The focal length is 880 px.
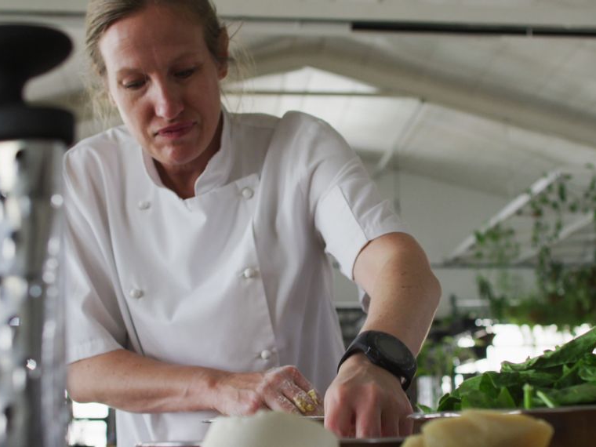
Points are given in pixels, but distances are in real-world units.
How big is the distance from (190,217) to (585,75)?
7.77 m

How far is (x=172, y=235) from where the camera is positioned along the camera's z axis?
167 centimetres

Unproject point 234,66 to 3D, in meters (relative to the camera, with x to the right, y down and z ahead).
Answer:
(-0.14, -0.33, 1.88)

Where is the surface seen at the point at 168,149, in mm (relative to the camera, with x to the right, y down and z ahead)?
(-228, -130, 1559)

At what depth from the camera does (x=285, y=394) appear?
1178 millimetres

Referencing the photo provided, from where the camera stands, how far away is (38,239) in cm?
48

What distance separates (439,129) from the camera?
12.7m

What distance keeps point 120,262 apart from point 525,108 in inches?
342

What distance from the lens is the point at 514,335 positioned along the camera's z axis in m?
16.1

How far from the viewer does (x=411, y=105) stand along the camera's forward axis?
38.8ft

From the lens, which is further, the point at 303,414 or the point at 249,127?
the point at 249,127

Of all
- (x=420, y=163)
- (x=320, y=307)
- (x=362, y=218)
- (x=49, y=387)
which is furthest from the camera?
(x=420, y=163)

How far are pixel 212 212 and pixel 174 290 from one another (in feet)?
0.54

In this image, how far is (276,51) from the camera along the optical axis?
948 cm

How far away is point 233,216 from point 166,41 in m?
0.37

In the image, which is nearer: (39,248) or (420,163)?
(39,248)

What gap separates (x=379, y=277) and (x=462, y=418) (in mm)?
774

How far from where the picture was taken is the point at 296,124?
1.72 meters

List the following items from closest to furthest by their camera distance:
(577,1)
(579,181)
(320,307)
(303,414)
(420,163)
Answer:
1. (303,414)
2. (320,307)
3. (577,1)
4. (579,181)
5. (420,163)

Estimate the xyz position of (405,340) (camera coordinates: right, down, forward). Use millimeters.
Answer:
(138, 152, 1139)

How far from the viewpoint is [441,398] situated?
3.08ft

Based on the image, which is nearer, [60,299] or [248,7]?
[60,299]

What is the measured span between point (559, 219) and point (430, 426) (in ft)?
27.4
